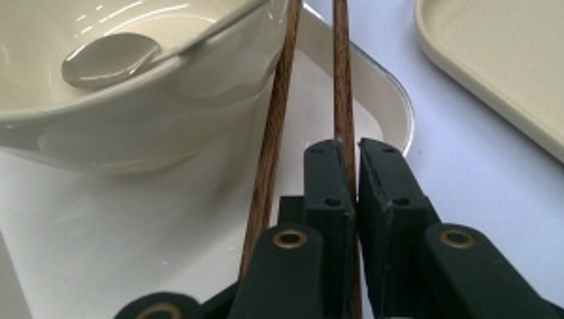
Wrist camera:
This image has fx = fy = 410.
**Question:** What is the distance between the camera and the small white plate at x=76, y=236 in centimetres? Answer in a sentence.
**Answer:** The estimated depth of the small white plate at x=76, y=236 from the camera is 14.8cm.

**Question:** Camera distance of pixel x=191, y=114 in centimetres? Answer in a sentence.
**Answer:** The depth of pixel x=191, y=114 is 11.0cm.

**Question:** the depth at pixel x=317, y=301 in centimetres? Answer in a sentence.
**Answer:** Seen from the camera, pixel x=317, y=301 lies at a depth of 5.6cm.

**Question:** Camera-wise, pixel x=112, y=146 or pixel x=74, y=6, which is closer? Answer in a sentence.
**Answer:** Of pixel x=112, y=146 and pixel x=74, y=6, the lower depth value goes to pixel x=112, y=146.

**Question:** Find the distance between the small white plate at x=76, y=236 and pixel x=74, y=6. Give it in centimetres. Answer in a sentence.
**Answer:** The distance of the small white plate at x=76, y=236 from pixel x=74, y=6 is about 9.2cm.

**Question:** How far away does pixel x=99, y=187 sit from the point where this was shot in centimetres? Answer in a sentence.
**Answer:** From where the picture was taken, pixel x=99, y=187 is about 15.6cm away.

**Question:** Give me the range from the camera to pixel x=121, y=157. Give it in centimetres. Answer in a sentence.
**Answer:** The estimated depth of pixel x=121, y=157 from the camera is 11.6cm.

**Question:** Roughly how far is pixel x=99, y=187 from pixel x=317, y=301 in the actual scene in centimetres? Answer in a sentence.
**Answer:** Pixel x=99, y=187 and pixel x=317, y=301 sit about 12.4cm from each other.

